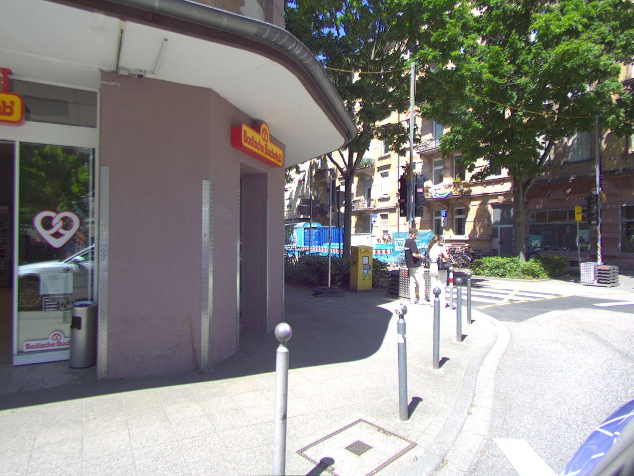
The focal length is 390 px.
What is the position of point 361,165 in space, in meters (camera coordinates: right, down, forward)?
(3.95, -6.28, 35.50)

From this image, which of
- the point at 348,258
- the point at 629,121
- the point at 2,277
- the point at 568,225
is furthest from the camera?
the point at 568,225

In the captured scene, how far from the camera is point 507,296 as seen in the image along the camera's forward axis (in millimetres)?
10779

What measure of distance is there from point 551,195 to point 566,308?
15.9 metres

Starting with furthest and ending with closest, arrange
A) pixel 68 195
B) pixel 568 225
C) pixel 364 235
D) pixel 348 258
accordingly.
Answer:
pixel 364 235 > pixel 568 225 > pixel 348 258 > pixel 68 195

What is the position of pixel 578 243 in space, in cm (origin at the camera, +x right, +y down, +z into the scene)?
(1358, 28, 2142)

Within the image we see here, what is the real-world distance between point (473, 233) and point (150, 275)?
26.0 metres

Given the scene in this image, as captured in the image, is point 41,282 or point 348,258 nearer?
point 41,282

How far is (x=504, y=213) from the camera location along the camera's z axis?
2523 cm

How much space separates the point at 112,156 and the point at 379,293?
8.17 m

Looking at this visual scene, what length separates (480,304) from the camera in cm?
949

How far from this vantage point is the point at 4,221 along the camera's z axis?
3.73 meters

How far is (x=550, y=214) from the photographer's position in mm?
24780

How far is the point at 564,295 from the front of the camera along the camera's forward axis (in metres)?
11.1

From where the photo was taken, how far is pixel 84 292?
141 inches

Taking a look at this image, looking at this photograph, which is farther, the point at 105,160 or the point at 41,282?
the point at 41,282

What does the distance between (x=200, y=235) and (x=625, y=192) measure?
22.0 meters

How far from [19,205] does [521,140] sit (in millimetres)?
17226

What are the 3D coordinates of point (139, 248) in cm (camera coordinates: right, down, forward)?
(-178, 10, 383)

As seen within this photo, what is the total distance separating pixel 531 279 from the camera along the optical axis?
52.9 ft

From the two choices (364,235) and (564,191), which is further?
(364,235)

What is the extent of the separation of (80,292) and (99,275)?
0.71ft

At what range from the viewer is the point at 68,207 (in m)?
3.49
